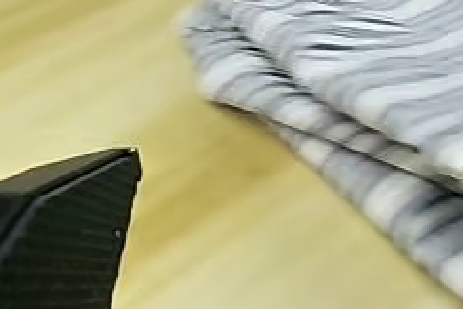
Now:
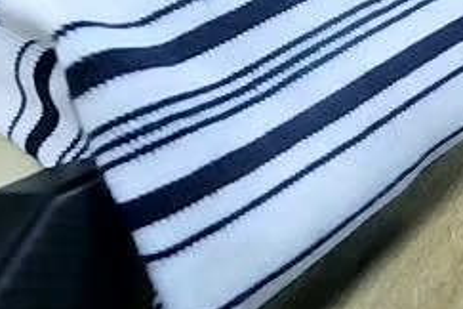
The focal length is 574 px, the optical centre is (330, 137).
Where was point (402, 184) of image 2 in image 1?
out of view
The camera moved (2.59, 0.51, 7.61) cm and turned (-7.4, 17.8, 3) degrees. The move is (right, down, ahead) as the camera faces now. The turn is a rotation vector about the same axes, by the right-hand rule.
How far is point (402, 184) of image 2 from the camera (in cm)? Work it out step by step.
Same point in image 1: out of view, so can't triangulate
Depth ≈ 9.6 cm
